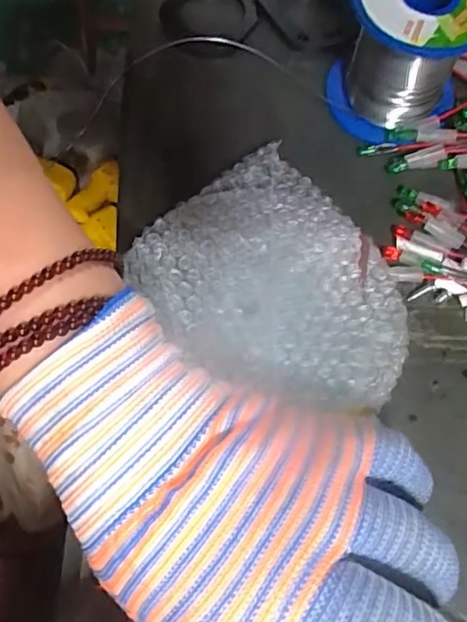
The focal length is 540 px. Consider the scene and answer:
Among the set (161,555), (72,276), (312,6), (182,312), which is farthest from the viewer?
(312,6)

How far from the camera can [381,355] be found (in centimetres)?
21.1

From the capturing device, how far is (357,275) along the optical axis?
0.229 metres

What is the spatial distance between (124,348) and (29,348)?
0.028m

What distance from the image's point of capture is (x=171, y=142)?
0.943 feet

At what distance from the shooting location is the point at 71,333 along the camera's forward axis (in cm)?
16.4

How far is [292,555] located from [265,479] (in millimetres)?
21

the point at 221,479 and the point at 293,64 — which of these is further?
the point at 293,64

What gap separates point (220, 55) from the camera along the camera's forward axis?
0.969 ft

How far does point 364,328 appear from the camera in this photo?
0.713 feet

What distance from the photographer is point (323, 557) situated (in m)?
0.143

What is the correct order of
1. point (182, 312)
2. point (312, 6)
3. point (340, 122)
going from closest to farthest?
point (182, 312) → point (340, 122) → point (312, 6)

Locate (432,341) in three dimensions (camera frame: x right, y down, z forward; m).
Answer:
(0.090, 0.014, 0.240)

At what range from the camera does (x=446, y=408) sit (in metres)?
0.231

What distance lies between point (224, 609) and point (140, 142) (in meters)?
0.226

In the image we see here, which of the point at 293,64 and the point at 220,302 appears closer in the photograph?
the point at 220,302

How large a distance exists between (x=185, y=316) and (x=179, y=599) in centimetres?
11.1

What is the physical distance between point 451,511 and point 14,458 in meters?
0.255

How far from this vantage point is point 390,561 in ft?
0.494

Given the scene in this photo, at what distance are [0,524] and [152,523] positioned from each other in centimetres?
18.8

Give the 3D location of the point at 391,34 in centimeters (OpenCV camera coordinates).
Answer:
(6.6, -11.6, 22.5)

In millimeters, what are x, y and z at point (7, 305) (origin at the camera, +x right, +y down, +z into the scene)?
(-68, -2, 162)
